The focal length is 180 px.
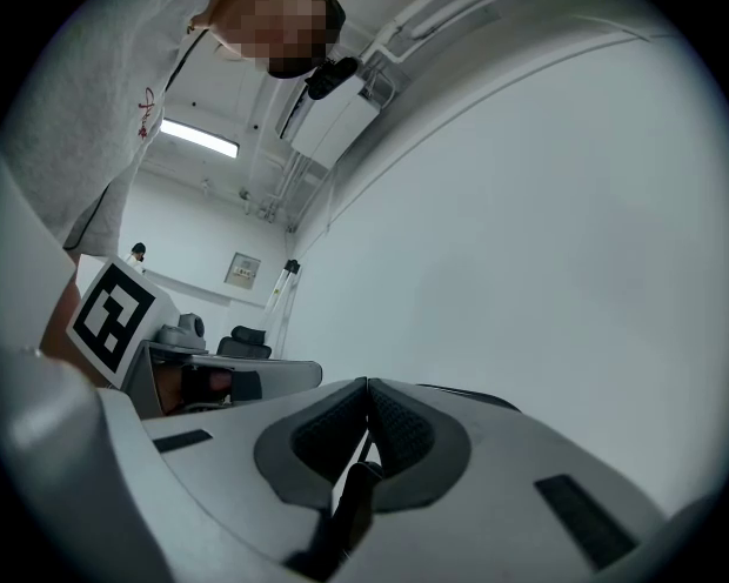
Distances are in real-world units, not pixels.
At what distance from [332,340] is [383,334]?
417 mm

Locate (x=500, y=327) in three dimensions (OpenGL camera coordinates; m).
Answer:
(0.312, -0.084, -0.348)

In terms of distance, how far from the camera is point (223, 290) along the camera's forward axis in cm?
243.9

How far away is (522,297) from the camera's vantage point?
12.64 inches

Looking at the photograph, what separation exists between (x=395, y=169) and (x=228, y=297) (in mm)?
2968

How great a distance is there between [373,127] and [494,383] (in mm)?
2434

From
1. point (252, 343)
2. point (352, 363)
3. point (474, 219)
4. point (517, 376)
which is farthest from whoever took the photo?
point (252, 343)

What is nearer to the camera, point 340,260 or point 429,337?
point 429,337

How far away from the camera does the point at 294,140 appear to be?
1440mm

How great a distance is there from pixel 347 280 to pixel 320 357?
19.61 inches

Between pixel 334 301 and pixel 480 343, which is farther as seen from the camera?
pixel 334 301

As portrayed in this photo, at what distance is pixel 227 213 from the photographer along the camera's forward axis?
2.633 metres

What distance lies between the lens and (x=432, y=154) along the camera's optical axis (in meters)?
0.720

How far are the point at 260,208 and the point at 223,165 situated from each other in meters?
0.987

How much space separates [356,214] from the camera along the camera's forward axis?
122.2 centimetres

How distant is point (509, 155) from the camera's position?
0.391 meters

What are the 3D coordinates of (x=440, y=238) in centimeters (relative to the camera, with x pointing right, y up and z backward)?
(25.9, 18.3, -56.6)

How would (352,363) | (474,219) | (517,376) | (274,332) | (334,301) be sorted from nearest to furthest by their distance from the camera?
(517,376) < (474,219) < (352,363) < (334,301) < (274,332)

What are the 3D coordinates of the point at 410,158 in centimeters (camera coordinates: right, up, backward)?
(27.0, 77.6, -86.8)

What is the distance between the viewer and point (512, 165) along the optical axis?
0.383 metres

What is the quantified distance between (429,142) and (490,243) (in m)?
0.755

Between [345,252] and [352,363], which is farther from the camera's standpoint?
[345,252]

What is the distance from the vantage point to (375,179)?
1.152 m
